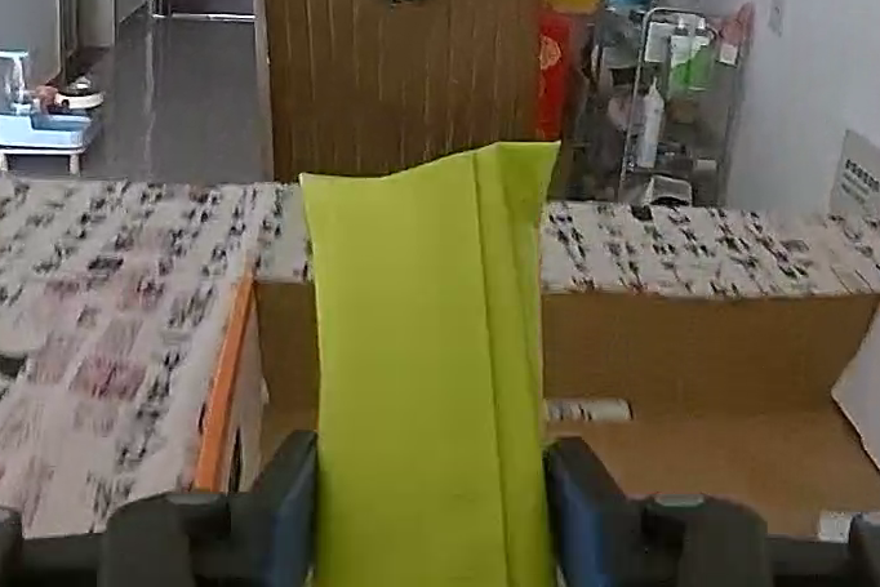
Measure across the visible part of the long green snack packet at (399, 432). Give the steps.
Physical size ≈ 3.2 cm
Edge pixels: (318, 432), (542, 432)
Size in pixels = 542 − 318 = 224 px
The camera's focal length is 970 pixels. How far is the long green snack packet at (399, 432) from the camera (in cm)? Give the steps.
Depth = focal length × physical size / size in pixels = 970 × 3.2 / 224 = 13.9 cm
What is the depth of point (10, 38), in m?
2.842
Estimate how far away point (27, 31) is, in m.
3.002
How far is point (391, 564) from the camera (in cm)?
12.4
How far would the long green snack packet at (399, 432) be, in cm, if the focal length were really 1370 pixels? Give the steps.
Depth = focal length × physical size / size in pixels = 1370 × 3.2 / 224 = 19.6 cm
